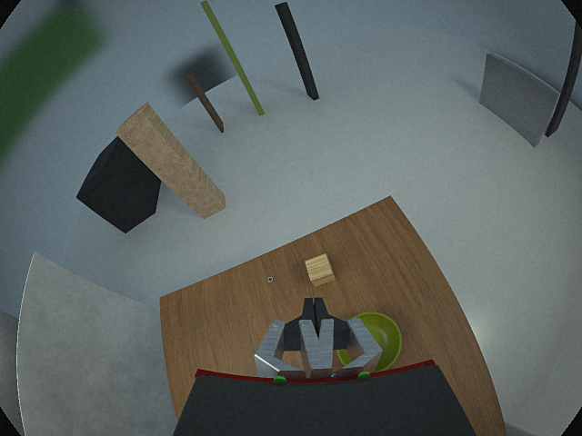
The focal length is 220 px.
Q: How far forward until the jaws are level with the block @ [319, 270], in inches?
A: Approx. 7.2 in.
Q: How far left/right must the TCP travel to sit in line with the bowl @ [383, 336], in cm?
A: Looks like 12.0 cm right.
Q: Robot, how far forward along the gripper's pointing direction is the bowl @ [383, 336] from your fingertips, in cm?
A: It's 10.5 cm.
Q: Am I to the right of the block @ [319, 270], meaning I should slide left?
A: No.
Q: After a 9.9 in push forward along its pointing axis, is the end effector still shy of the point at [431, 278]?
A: No.
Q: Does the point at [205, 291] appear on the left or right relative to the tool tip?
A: Left, that's it.
